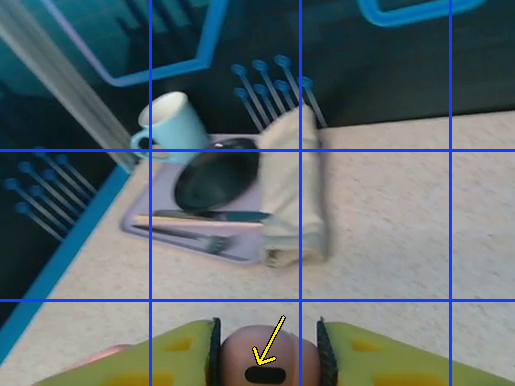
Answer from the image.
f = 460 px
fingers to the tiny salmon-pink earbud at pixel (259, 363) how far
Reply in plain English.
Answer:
Distance from the fingertips to the tiny salmon-pink earbud at pixel (259, 363): 0.4 inches.
